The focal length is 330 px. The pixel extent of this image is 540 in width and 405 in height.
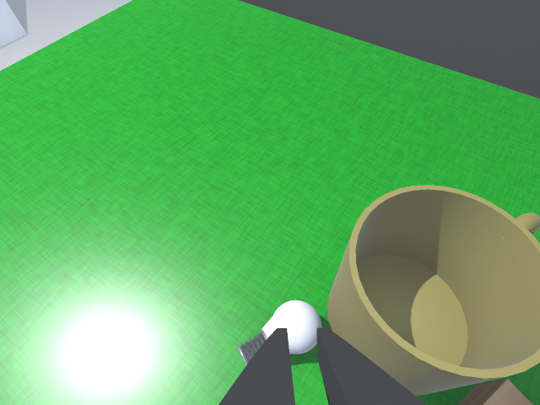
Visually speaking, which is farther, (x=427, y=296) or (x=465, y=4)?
(x=465, y=4)

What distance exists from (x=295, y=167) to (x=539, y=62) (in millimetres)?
330

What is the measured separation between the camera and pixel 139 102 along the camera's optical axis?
34.2cm

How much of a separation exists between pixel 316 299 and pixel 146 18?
0.428 m

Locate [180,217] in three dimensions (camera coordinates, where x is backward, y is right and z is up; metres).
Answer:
(-0.262, -0.071, -0.012)

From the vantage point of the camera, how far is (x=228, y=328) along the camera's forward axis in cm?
21.3

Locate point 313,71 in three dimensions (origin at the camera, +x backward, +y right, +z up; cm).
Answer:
(-36.5, 4.8, 14.5)

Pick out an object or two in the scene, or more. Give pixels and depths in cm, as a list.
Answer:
- mug (440, 288): 22.0 cm
- bulb (296, 325): 18.4 cm

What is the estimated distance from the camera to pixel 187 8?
45.1 centimetres

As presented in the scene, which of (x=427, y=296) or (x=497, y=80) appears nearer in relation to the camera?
(x=427, y=296)

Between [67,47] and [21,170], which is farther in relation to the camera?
[67,47]

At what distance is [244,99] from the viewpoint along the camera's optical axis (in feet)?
1.119

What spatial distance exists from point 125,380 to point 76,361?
1.37 inches

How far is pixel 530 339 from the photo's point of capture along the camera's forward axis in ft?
0.460

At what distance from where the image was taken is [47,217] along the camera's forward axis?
26.5 cm

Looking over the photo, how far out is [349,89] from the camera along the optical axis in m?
0.346

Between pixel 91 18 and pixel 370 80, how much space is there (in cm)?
260.0

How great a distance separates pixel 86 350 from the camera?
0.208m
